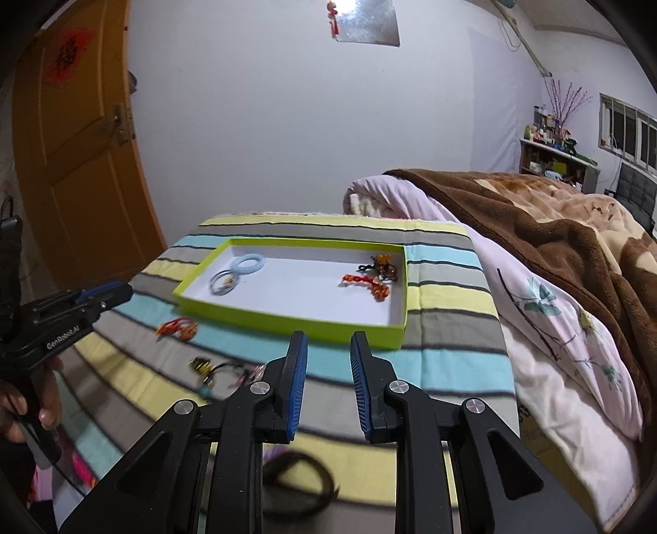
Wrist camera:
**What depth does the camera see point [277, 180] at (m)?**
1.314

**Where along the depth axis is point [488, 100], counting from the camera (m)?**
1.255

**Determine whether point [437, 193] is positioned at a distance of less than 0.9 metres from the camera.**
Yes.

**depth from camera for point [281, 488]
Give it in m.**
0.136

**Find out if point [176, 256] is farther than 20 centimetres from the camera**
Yes.

